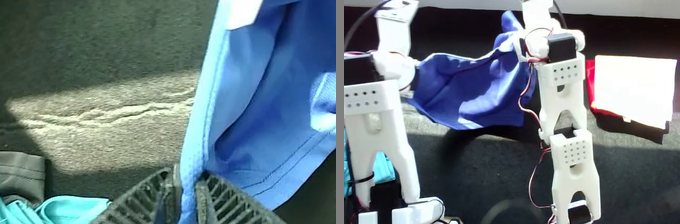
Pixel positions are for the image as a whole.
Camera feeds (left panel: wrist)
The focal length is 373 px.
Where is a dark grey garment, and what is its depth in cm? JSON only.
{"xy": [7, 166], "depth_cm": 28.9}
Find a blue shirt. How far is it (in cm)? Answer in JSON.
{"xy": [335, 71], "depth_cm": 21.5}
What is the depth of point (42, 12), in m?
0.289
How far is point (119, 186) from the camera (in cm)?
29.0
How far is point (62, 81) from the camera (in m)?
0.289
